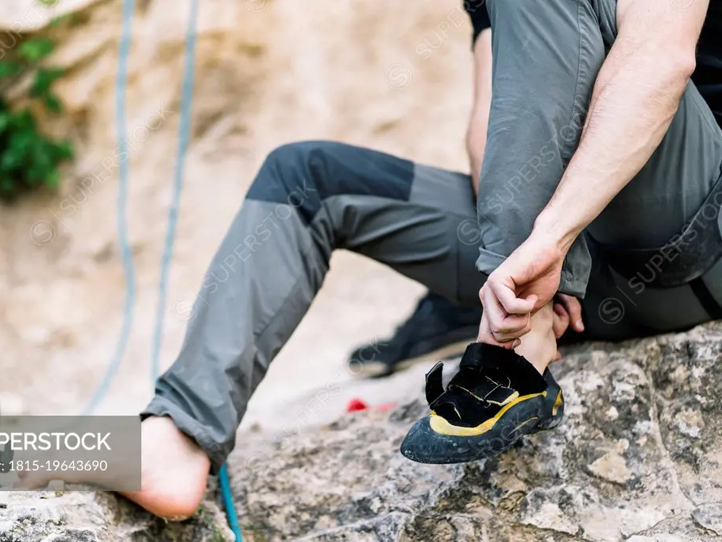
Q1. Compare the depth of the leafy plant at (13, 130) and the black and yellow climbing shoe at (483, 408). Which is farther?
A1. the leafy plant

